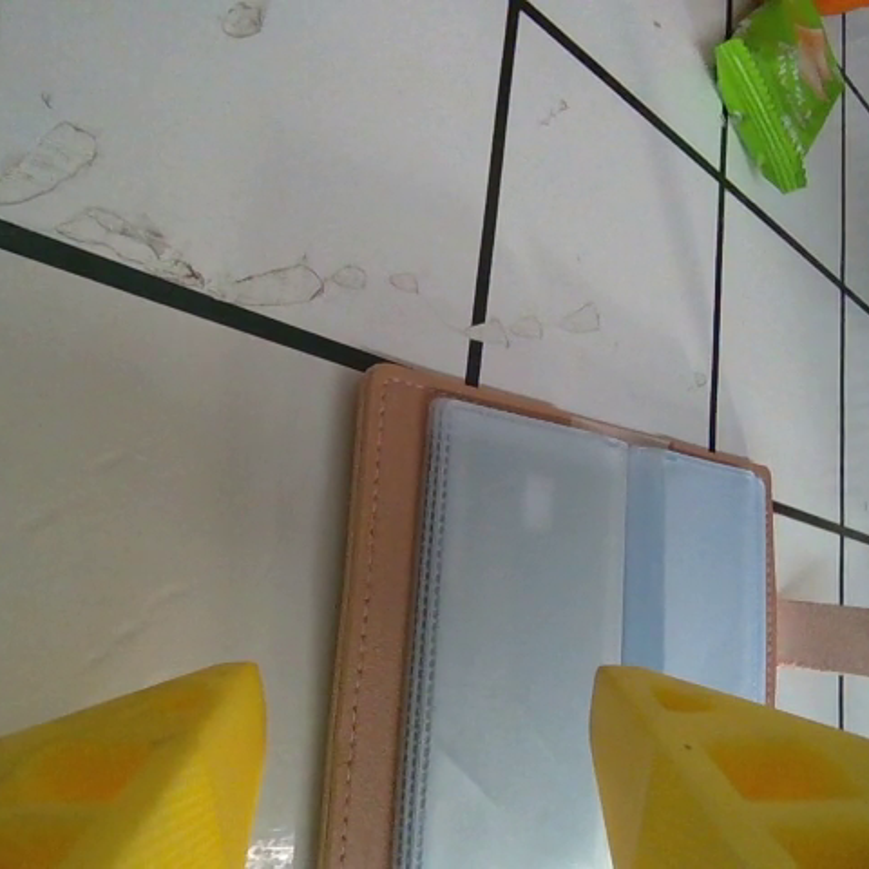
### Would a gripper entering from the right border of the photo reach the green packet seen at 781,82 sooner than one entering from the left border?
yes

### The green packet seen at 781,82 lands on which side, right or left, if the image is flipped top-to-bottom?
right

